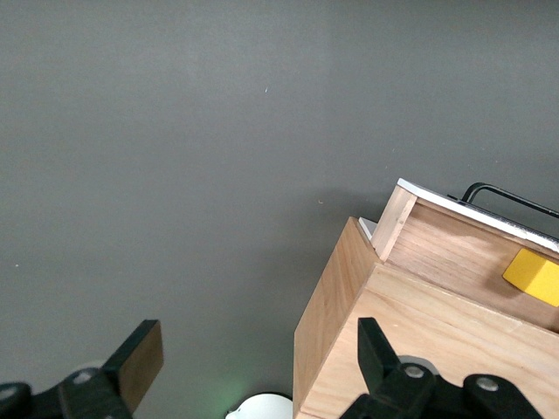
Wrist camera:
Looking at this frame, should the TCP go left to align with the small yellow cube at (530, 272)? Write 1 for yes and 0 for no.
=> 0
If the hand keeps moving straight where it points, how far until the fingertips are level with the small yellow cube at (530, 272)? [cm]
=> about 25.6 centimetres
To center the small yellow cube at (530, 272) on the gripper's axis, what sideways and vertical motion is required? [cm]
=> right: 32.2 centimetres / down: 3.5 centimetres
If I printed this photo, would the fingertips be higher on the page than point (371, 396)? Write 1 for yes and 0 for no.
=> 1
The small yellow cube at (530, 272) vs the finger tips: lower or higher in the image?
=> higher
